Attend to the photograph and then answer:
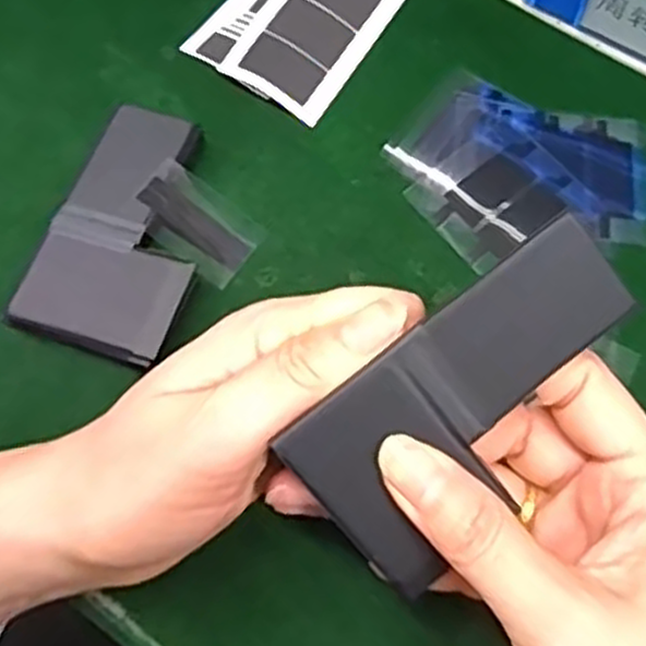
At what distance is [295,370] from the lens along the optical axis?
0.700ft

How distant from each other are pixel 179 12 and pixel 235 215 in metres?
0.112

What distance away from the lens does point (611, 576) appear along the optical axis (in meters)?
0.205

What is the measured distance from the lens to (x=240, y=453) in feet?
0.703

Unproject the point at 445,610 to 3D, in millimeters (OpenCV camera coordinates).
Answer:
(42, 92, 289)

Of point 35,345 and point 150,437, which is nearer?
point 150,437

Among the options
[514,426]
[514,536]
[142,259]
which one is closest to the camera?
[514,536]

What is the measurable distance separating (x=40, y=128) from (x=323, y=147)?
12.1cm

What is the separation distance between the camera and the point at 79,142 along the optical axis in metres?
0.355

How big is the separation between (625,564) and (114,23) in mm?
310

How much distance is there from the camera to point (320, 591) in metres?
0.295

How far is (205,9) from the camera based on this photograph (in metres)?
0.377

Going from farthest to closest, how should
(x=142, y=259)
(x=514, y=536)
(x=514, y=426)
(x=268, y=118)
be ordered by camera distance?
(x=268, y=118) > (x=142, y=259) > (x=514, y=426) > (x=514, y=536)

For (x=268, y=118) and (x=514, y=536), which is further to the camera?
(x=268, y=118)

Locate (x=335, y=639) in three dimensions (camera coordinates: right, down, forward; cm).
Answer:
(0.6, 10.0, 29.1)

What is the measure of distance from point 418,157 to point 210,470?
0.599 ft

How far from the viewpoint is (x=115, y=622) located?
299 mm

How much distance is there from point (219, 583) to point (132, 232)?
0.421ft

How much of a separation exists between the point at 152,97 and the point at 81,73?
35 millimetres

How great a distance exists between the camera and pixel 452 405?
0.705 feet

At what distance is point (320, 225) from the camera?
1.112 ft

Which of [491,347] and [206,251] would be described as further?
[206,251]

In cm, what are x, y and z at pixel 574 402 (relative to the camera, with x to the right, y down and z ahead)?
(6.8, 2.1, 22.1)
